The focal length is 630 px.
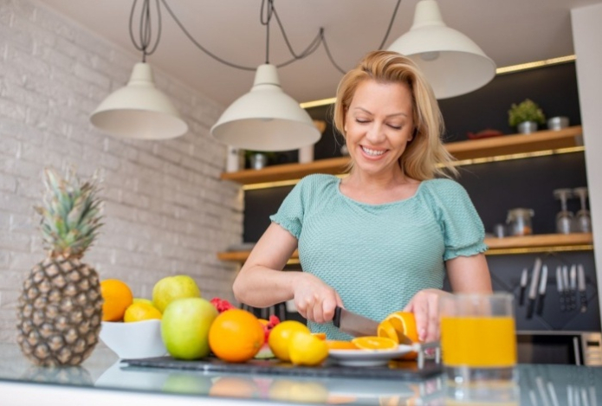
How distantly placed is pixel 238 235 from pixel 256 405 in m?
4.26

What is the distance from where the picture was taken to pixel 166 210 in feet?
13.4

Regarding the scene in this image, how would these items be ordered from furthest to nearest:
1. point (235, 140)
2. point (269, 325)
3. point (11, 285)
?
point (11, 285) → point (235, 140) → point (269, 325)

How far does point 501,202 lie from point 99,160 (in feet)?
8.36

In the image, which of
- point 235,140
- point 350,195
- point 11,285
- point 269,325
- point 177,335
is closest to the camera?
point 177,335

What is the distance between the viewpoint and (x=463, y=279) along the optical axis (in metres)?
1.47

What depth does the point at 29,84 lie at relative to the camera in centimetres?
316

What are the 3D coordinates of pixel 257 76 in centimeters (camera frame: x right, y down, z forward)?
(-17, -49, 245)

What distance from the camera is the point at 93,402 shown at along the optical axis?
74 cm

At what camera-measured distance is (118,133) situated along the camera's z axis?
2672mm

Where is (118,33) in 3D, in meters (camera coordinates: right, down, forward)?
(-1.04, -0.97, 3.58)

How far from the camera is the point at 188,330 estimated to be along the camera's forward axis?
1008mm

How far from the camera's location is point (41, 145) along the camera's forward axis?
3.21 m

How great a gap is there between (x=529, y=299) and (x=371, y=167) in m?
2.77

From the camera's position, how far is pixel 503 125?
4207 mm

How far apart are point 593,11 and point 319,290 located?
9.40 ft

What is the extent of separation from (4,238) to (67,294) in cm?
224

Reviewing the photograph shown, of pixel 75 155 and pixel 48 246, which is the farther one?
pixel 75 155

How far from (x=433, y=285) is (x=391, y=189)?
0.88ft

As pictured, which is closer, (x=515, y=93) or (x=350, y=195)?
(x=350, y=195)

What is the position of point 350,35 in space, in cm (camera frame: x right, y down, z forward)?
(28, -96, 359)

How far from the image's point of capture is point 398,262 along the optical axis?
4.81 ft

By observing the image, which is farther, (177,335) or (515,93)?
(515,93)
